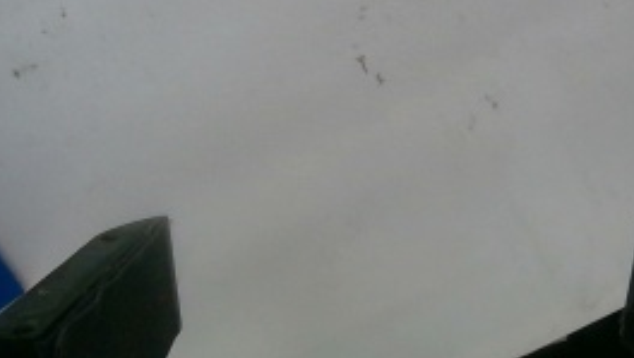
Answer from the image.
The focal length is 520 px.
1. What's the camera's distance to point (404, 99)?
230 millimeters
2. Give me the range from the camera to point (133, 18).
223 millimeters
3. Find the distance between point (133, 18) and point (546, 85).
180 millimeters
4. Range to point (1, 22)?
223 millimeters
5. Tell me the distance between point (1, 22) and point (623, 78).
268 millimeters
